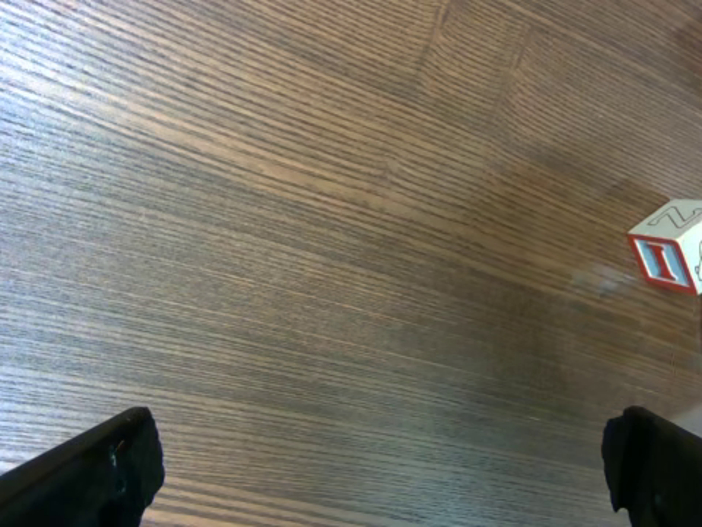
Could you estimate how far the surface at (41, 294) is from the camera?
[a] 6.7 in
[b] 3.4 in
[a]
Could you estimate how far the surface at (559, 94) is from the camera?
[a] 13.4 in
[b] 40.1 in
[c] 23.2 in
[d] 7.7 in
[d]
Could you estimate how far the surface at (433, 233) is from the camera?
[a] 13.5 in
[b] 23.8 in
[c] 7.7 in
[c]
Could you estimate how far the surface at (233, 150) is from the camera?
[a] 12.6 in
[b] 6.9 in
[b]
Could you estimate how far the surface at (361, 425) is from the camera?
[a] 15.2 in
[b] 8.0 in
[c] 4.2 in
[b]
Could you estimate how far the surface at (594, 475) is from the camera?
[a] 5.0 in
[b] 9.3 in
[b]
